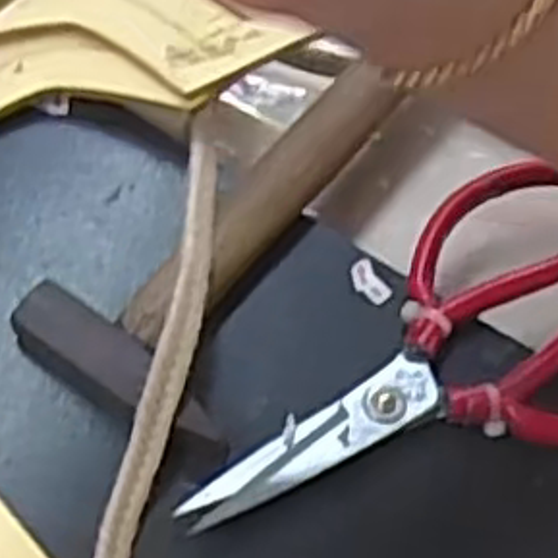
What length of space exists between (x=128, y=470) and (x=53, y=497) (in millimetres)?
27

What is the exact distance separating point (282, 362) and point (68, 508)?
8.9 centimetres

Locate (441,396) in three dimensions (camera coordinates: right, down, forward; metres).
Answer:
(0.053, 0.039, 0.383)

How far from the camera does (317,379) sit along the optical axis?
15.53 inches

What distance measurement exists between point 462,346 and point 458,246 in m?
0.053

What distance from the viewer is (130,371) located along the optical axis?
36.8 centimetres

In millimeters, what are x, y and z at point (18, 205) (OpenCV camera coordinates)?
(-93, -26, 408)

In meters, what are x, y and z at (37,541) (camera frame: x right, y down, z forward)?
(-0.075, 0.082, 0.353)

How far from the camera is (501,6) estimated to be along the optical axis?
0.262m

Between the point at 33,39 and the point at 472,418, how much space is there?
0.686 ft

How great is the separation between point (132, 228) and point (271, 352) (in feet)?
0.219

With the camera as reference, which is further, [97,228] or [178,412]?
[97,228]

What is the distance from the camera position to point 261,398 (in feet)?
1.271

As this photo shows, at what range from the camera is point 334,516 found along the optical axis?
0.375 metres

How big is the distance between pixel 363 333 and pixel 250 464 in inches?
2.59

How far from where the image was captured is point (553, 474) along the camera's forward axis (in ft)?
1.267

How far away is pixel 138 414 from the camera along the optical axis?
14.03 inches

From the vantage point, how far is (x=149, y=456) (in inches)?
14.11

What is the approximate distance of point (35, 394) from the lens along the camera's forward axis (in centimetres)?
37.7
